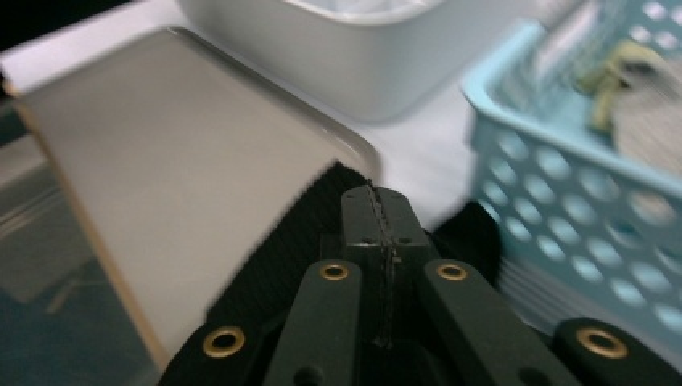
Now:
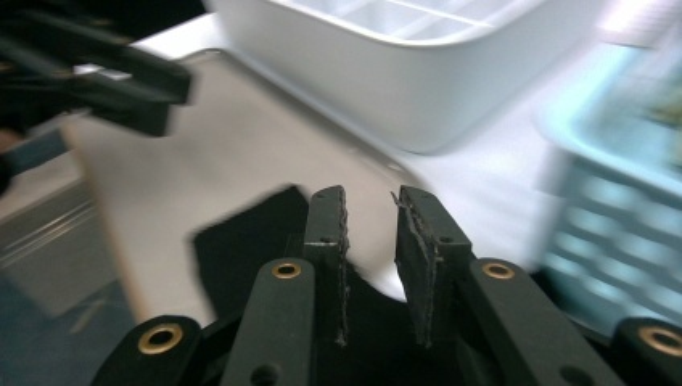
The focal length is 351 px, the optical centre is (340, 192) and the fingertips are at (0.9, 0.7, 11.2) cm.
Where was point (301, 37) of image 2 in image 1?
[257, 15]
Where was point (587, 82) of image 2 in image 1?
[505, 53]
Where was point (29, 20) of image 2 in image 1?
out of view
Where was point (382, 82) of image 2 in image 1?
[333, 58]
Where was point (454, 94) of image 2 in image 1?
[397, 68]
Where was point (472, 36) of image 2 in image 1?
[409, 14]
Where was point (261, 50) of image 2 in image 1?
[219, 28]
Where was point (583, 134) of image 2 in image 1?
[498, 98]
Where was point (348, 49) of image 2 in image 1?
[300, 26]
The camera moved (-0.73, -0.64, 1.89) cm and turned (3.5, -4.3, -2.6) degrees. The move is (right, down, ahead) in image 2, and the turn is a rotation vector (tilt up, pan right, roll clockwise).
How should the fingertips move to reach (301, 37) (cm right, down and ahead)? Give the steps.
In image 1: (257, 15)
Lens distortion: small
With the camera's turn undone = (257, 15) rotated by (-3.5, 4.3, 2.6) degrees = (294, 40)
Disparity in x = 294 - 301 = -7 px, too small to triangulate
Estimated depth: about 23.4 cm
Right of the camera = (x - centre x) * depth / focal length = (301 - 340) * 23.4 / 351 = -2.6 cm
Down from the camera = (y - centre y) * depth / focal length = (37 - 192) * 23.4 / 351 = -10.3 cm
From the fingertips = (right, down, depth) - fingertips = (-2.6, -10.3, 23.4) - (0.9, 0.7, 11.2) = (-3.5, -11.0, 12.2) cm
Between the fingers? no
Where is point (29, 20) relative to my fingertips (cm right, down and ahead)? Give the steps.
In image 1: out of view, so can't triangulate
Estimated depth: about 18.5 cm
Right of the camera: about -16.5 cm
Down from the camera: about -9.2 cm
From the fingertips = (right, down, depth) - fingertips = (-16.5, -9.2, 18.5) - (0.9, 0.7, 11.2) = (-17.4, -9.9, 7.3) cm
Between the fingers? no
